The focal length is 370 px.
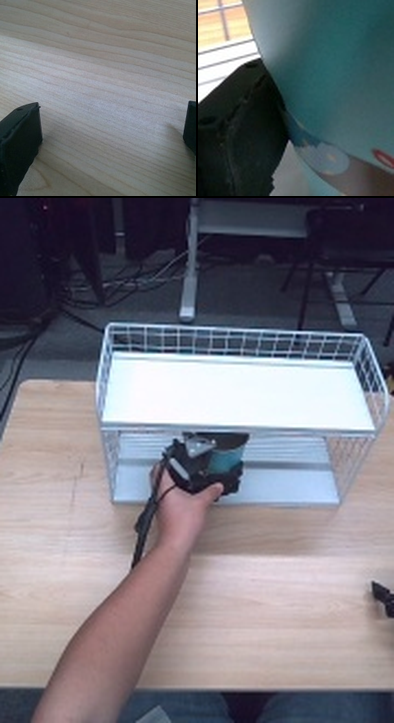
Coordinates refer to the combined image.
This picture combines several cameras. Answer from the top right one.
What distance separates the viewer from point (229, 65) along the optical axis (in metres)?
0.186

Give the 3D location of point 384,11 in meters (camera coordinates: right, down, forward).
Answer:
(0.010, -0.010, 0.040)

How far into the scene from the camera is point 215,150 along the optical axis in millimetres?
77

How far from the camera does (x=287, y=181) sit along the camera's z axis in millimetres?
153

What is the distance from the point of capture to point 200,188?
0.080 meters

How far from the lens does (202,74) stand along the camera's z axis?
7.22 inches

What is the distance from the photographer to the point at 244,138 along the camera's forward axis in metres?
0.083

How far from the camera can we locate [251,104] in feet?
0.282

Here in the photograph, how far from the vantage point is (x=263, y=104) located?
0.298ft

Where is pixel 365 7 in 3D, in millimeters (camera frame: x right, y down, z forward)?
(8, -10, 41)

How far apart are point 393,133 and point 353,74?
13mm

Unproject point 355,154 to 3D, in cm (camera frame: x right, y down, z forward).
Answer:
(1.1, 1.0, 6.6)

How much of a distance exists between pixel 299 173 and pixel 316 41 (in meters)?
0.112

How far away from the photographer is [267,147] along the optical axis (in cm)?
9.3
